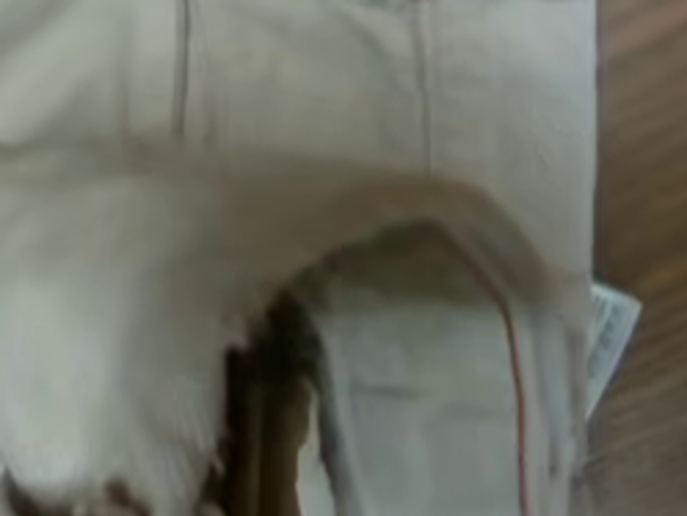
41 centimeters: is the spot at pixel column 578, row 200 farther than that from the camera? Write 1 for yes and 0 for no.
0
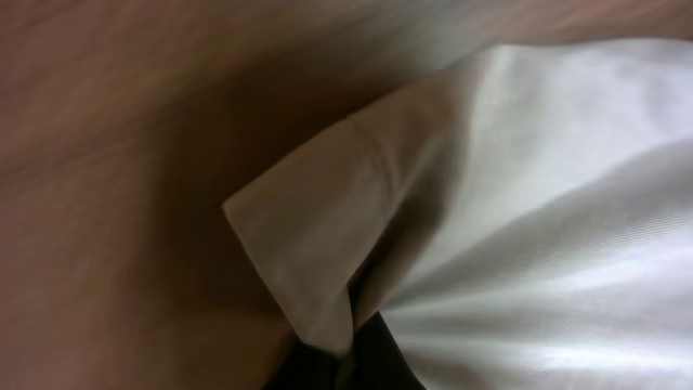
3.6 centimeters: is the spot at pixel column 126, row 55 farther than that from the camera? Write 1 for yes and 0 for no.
1
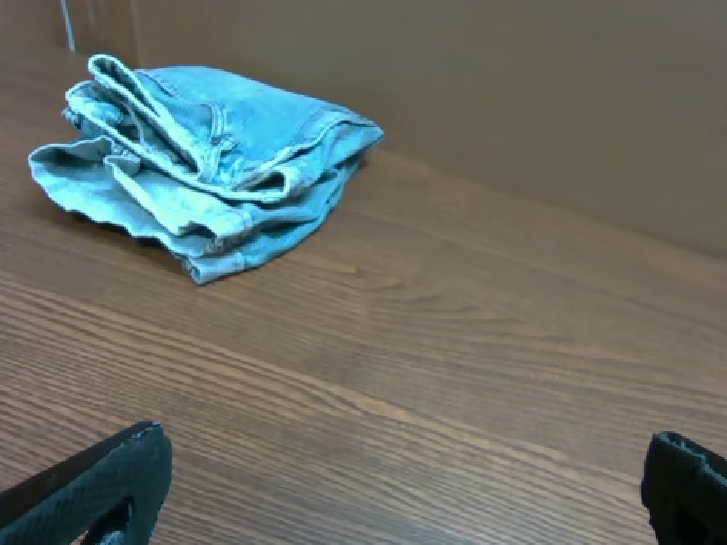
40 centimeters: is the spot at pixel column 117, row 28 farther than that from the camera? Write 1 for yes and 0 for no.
1
